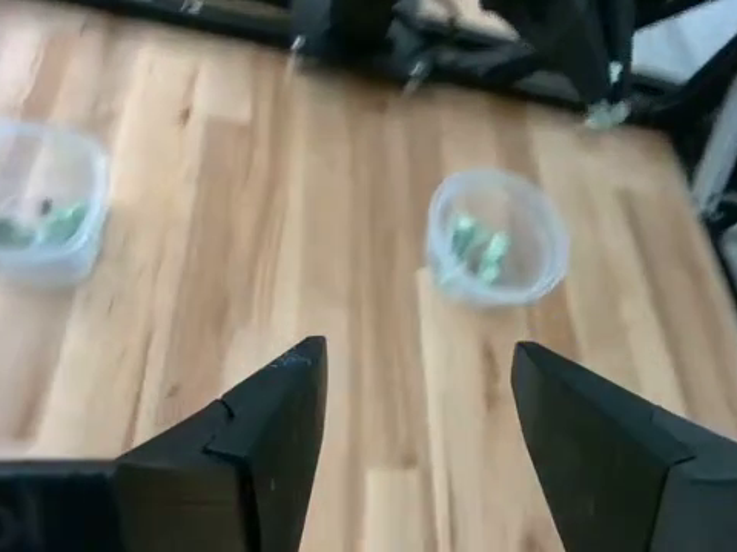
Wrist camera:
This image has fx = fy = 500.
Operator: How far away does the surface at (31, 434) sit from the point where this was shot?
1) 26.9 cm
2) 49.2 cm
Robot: 1)
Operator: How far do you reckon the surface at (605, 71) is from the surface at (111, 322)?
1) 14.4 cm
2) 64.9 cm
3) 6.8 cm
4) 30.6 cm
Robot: 4)
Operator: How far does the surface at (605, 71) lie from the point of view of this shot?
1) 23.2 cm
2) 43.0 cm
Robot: 1)
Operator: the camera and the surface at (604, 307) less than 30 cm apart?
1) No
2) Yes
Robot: 1)
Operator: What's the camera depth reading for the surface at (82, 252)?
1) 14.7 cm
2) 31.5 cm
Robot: 2)
